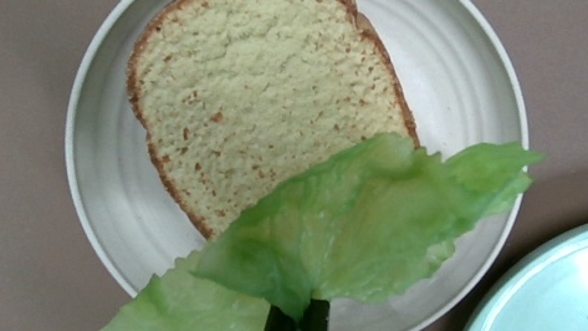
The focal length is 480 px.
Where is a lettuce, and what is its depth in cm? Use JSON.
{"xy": [364, 224], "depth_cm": 14.4}
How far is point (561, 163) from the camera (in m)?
0.24
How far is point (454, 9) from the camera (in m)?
0.19
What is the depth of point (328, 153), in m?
0.20
